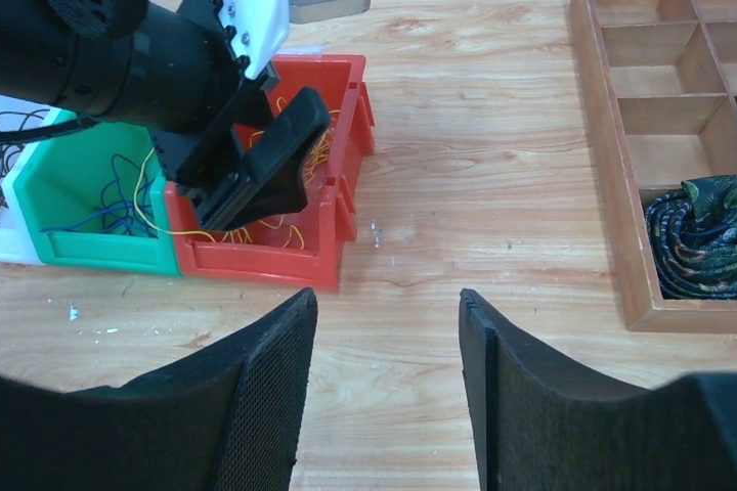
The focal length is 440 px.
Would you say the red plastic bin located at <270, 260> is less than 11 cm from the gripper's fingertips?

no

